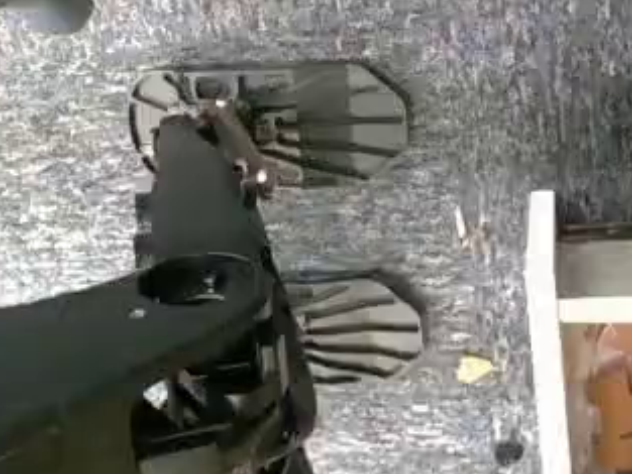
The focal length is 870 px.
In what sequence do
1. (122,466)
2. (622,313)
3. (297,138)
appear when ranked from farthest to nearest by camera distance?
(297,138) > (622,313) > (122,466)

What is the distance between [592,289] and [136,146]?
1.310ft

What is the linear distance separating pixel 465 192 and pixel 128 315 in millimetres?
424

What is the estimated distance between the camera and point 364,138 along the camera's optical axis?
0.689 meters

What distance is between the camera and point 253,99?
0.695 metres

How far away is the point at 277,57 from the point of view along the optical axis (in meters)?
0.690

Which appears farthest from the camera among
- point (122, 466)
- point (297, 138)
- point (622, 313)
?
point (297, 138)

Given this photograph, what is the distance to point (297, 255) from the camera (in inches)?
29.80

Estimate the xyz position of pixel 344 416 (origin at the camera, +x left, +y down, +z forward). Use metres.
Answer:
(-0.023, 0.164, 0.815)

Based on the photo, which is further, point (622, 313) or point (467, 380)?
point (467, 380)

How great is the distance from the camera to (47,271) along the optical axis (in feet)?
2.799

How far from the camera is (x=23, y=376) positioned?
0.274 metres

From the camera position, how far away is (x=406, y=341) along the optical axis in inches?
29.74

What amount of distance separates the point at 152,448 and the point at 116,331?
0.140 ft

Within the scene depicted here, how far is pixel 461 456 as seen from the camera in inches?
31.36

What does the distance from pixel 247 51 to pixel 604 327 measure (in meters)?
0.346

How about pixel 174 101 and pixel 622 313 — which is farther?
pixel 174 101

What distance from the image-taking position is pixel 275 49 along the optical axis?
2.259ft

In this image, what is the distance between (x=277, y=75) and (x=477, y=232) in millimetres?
200

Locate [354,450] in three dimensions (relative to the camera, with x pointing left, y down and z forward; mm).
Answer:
(-32, 198, 828)

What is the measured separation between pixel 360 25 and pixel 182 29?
0.150m

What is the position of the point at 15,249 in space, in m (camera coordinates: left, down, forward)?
(0.308, 0.013, 0.854)

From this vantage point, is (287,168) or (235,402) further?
(287,168)
